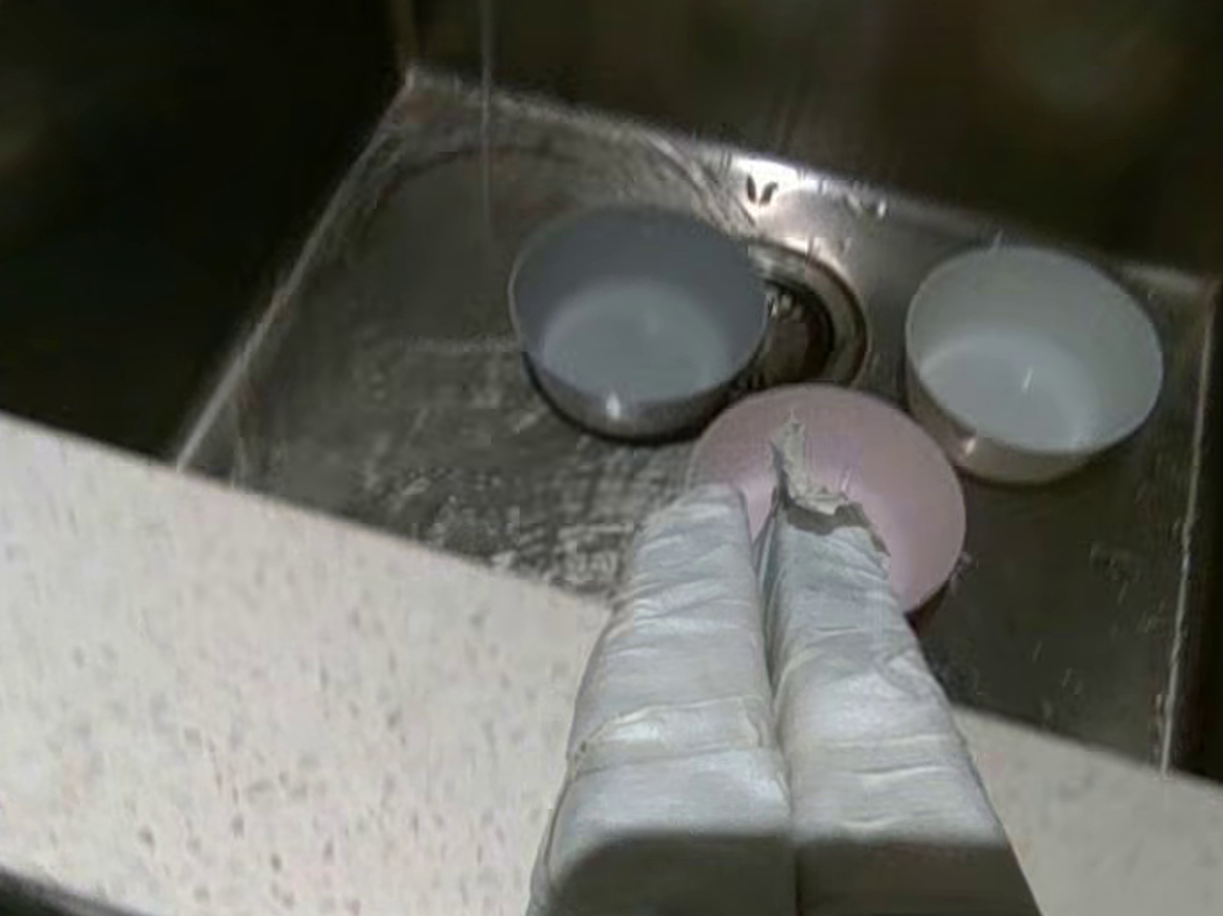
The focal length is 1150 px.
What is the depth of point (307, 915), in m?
0.223
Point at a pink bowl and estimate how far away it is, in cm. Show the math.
Position in the image: (873, 470)
Edge pixels: (717, 417), (962, 542)
Apparent span = √((962 - 717)² + (542 - 417)²) = 275 px
Actual span ≈ 13.0 cm
Depth = focal length × actual span / apparent span = 1150 × 13.0 / 275 = 54.4 cm
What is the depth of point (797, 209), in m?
0.645
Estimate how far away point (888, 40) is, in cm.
56.8
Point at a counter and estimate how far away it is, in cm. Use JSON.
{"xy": [25, 615], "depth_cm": 24.9}
